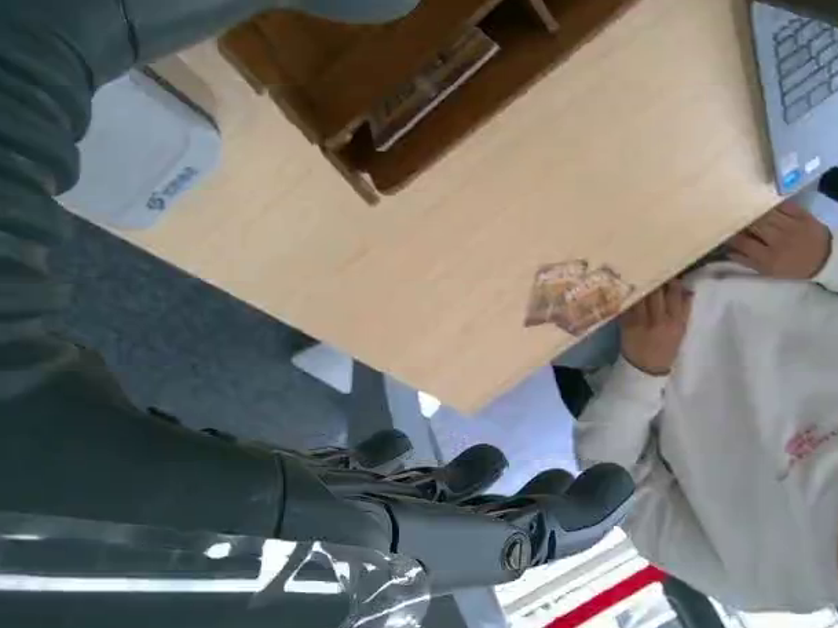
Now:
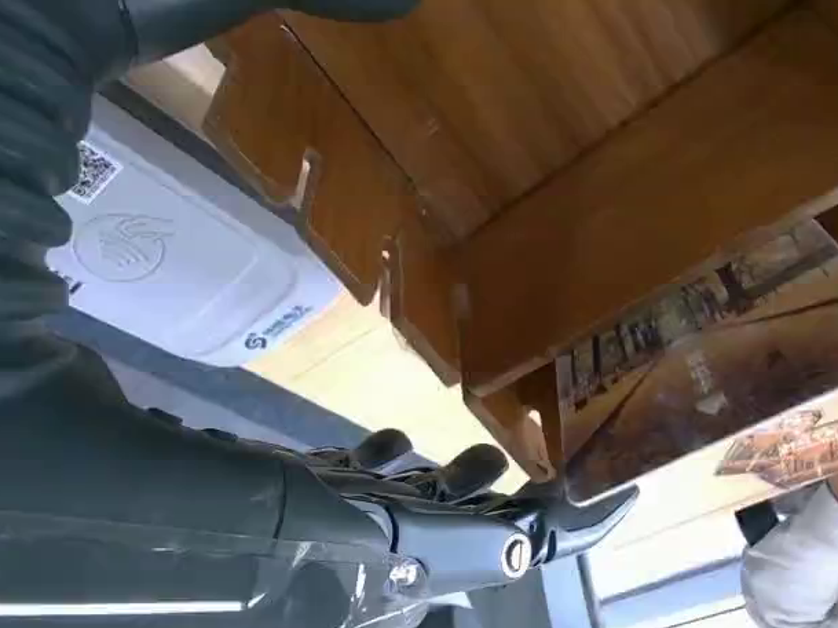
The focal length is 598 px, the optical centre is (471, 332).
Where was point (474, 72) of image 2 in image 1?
out of view
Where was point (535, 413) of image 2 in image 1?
[364, 171]
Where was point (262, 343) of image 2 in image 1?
[160, 204]
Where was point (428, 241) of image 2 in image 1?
[287, 79]
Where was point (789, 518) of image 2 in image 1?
[597, 382]
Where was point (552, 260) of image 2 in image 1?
[360, 75]
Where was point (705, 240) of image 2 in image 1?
[430, 43]
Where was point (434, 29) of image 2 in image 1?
out of view
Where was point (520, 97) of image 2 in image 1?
out of view
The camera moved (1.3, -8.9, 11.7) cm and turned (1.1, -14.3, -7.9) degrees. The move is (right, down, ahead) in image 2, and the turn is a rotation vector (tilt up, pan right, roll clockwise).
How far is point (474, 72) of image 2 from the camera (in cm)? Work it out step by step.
Same point in image 1: out of view, so can't triangulate
Estimated depth: about 14.1 cm
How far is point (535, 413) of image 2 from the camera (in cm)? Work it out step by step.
Same point in image 1: (364, 171)
Lens distortion: small
Without the rotation = (364, 171) rotated by (-1.1, 14.3, 7.9) degrees = (536, 182)
Disparity in y = 182 - 413 = -231 px
Pixels from centre = 182 - 332 = -150 px
Depth = (focal length * move down - pixels from centre * move ahead) / disparity = (598 * (-8.9) - (-150) * 11.7) / (-231) = (-5322.2 - (-1755)) / (-231) = -3567.2 / (-231) = 15.4 cm
